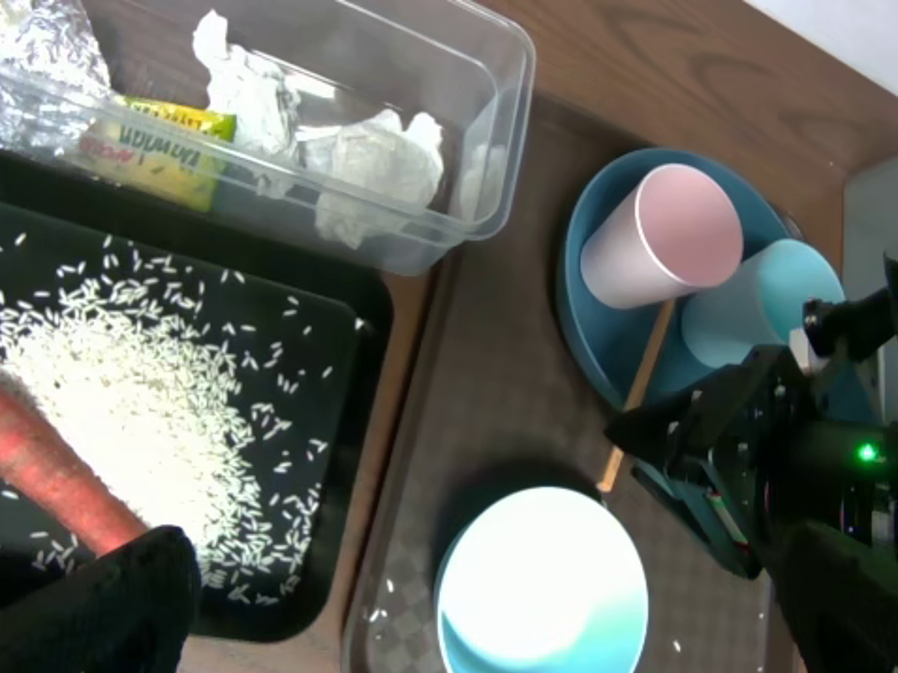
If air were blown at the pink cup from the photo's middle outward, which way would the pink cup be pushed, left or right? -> Right
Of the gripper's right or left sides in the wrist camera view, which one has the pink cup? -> Right
